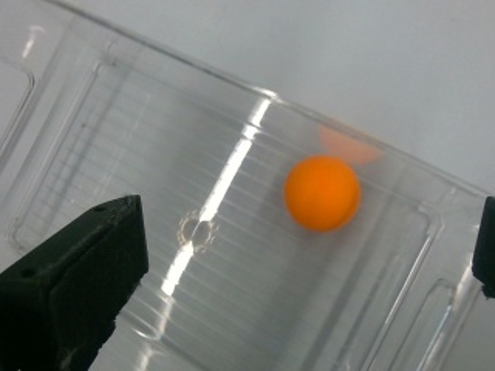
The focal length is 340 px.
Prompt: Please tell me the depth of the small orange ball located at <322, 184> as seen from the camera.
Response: It's 168 mm away.

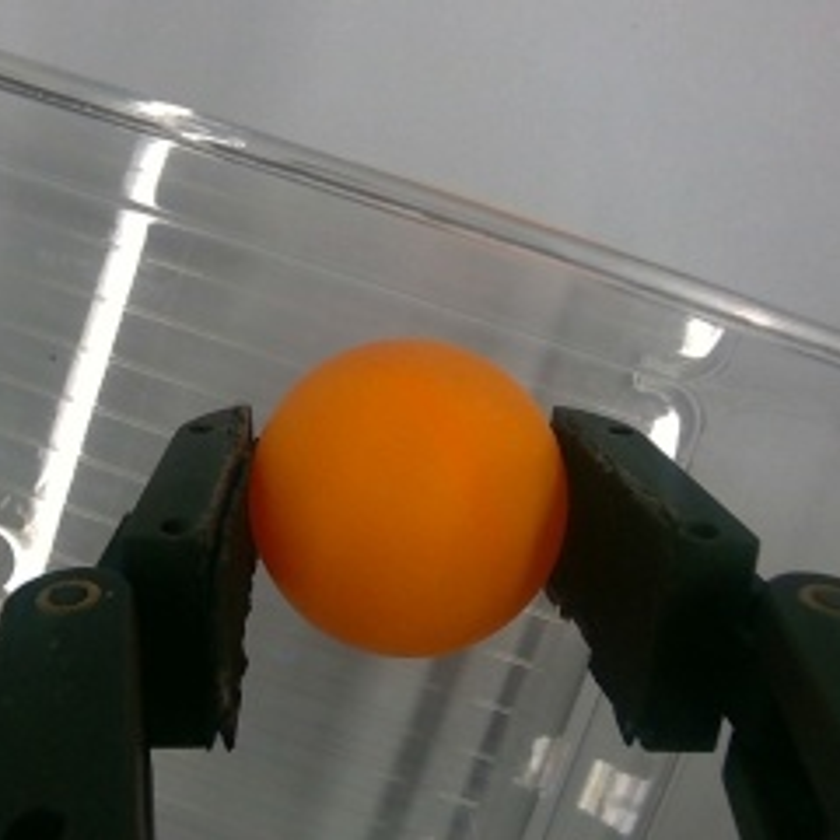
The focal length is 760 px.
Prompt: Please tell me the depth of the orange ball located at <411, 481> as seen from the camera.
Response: It's 76 mm away.

